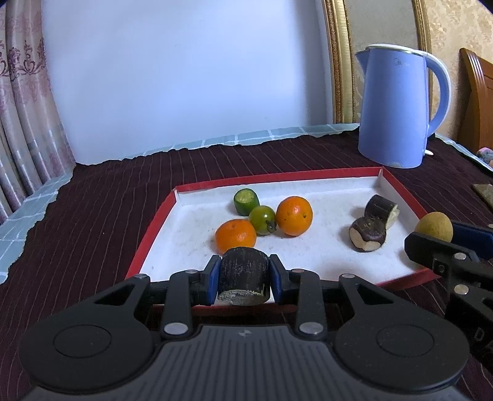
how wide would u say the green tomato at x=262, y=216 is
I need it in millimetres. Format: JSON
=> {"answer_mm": 28}
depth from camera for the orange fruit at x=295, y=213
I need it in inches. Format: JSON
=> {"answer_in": 9.5}
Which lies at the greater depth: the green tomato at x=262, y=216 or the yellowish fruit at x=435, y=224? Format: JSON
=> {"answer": "green tomato"}
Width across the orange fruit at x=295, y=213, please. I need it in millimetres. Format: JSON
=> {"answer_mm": 41}
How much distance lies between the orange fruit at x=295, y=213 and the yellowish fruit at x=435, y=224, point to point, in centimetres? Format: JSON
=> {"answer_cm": 14.8}
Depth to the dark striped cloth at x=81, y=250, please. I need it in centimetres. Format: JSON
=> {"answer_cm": 28.6}
